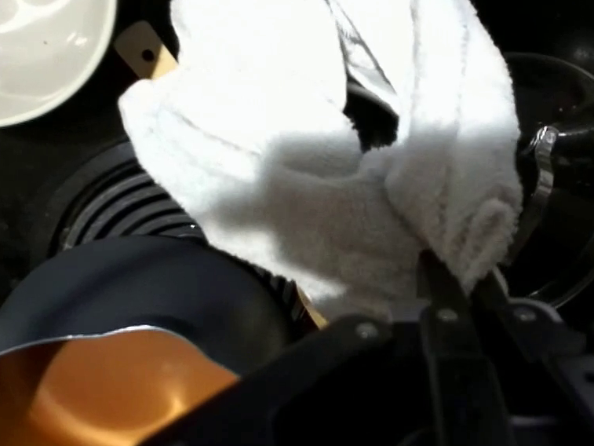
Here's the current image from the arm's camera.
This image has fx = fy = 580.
**Question:** Depth estimate for pixel x=242, y=437, please. Use inches. Use a full sentence.
**Answer:** The depth of pixel x=242, y=437 is 3.6 in.

**Question:** what's the real distance pixel x=548, y=132 to pixel x=301, y=385
Use inches. Use a full sentence.
**Answer:** From pixel x=548, y=132 to pixel x=301, y=385 it is 13.6 in.

**Question:** How far away does pixel x=249, y=313 sit from the point where this was shot? Use inches. Use a full sentence.
**Answer:** Pixel x=249, y=313 lies at roughly 15.0 in from the camera.

**Question:** What is the distance between the camera and pixel x=236, y=361? Use inches. Use a full sentence.
**Answer:** Judging by eye, pixel x=236, y=361 is 12.8 in from the camera.

**Question:** How far back from the lens is pixel x=519, y=431? Use inches. Use a full sentence.
**Answer:** From the viewpoint of this photo, pixel x=519, y=431 is 3.6 in away.

**Question:** How far from pixel x=236, y=361 is pixel x=249, y=313? Use inches. Use a full sentence.
**Answer:** Pixel x=249, y=313 and pixel x=236, y=361 are 2.3 in apart.

**Question:** What is the distance between the camera and pixel x=548, y=132? Use inches. Use a full sentence.
**Answer:** Relative to the camera, pixel x=548, y=132 sits at a depth of 15.2 in.

